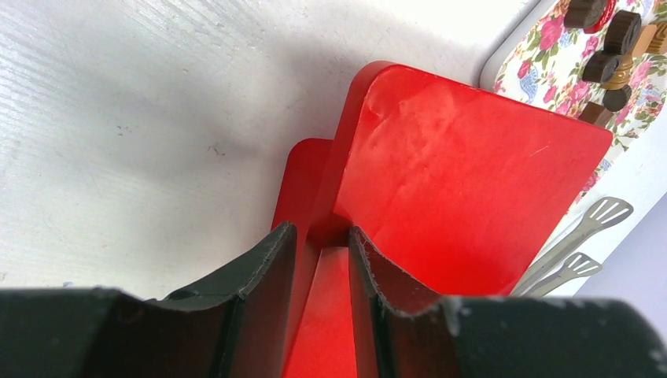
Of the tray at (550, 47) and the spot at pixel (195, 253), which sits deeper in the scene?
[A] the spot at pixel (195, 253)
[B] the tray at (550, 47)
B
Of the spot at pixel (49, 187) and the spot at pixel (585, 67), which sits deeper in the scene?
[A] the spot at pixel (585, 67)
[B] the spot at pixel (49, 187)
A
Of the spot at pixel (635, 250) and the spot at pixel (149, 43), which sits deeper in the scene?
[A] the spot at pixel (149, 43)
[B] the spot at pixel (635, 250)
B
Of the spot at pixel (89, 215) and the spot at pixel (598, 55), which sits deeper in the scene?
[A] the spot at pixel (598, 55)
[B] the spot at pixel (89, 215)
A
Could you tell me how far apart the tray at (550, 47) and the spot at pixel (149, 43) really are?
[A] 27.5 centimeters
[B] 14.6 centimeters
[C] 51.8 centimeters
A
